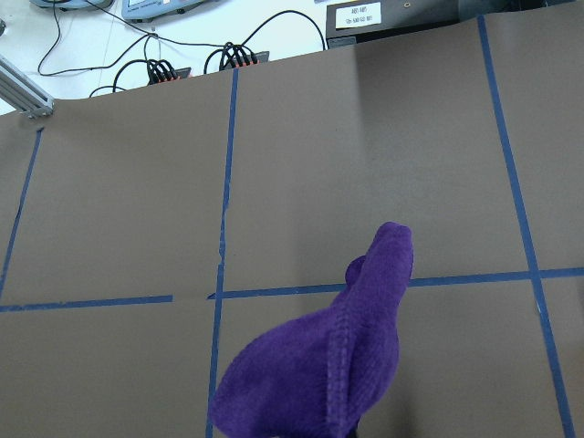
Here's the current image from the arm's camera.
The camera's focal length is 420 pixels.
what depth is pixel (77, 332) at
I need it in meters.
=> 0.625 m
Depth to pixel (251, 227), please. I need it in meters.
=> 0.614 m
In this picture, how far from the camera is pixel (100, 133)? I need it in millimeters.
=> 766 mm
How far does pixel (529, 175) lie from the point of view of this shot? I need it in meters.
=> 0.539 m
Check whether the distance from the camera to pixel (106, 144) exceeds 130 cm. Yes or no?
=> No
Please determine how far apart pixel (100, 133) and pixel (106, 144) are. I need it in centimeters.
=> 3.1 cm
